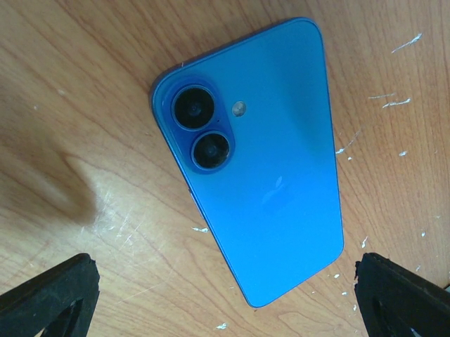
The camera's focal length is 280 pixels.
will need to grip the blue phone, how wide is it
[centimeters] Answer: About 7.1cm.
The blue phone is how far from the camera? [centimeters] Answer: About 10.5cm.
